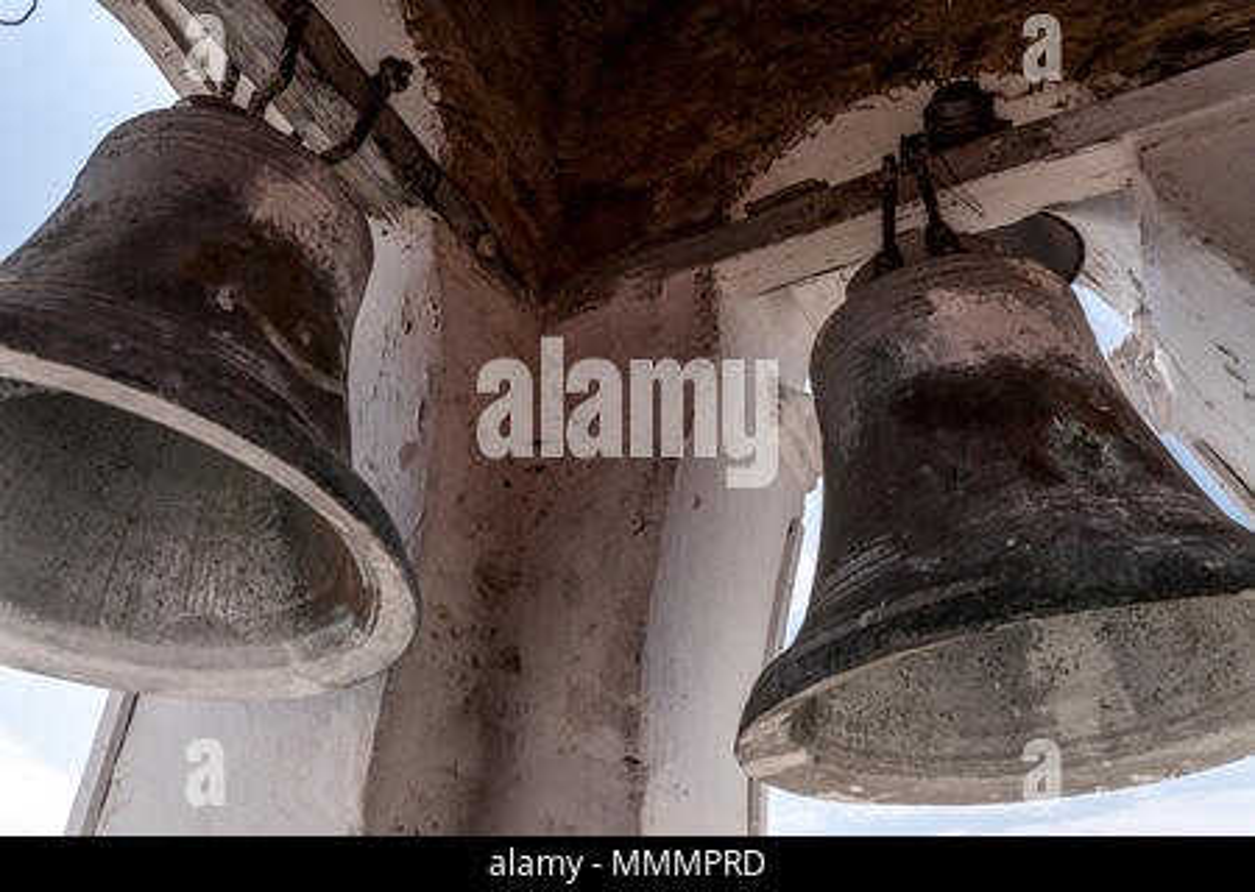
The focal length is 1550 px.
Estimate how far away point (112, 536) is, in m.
2.064
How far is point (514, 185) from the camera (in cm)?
297.2
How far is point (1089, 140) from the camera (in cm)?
248.9
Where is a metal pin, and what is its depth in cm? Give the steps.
Position in the image: (888, 218)
Endpoints: (888, 271), (891, 157)
Span in the image = √((891 − 888)² + (271 − 157)²) = 114 px
True span ≈ 17.0 cm
Depth = focal length × true span / span in the image = 1550 × 17.0 / 114 = 231.1 cm
